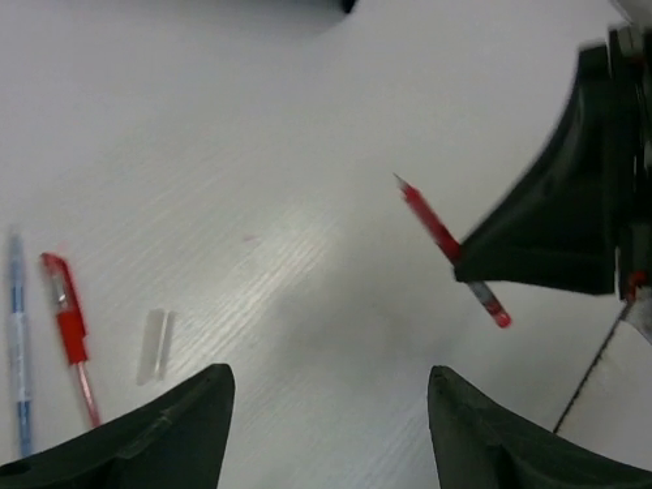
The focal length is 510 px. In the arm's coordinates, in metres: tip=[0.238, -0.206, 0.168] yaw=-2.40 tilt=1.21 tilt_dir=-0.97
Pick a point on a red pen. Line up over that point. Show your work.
Red pen: pixel (67, 305)
Spot straight below the gripper: (236, 428)
Error right in the image ≈ -0.100 m
Error up in the image ≈ 0.063 m
Image right, in the arm's axes = (cos(yaw), sin(yaw)) = (cos(-2.40), sin(-2.40)) = (-0.737, -0.675)
Image up, in the arm's axes = (-sin(yaw), cos(yaw)) = (0.675, -0.737)
Move = error right × image right + error up × image up = -0.100 × (-0.737, -0.675) + 0.063 × (0.675, -0.737) = (0.116, 0.021) m
Target = tip + move = (0.238, -0.206) + (0.116, 0.021) = (0.354, -0.185) m
Distance to move = √(0.116² + 0.021²) = 0.118 m
Lined up already (within 0.02 m)? 0.118 ≥ 0.02, so no
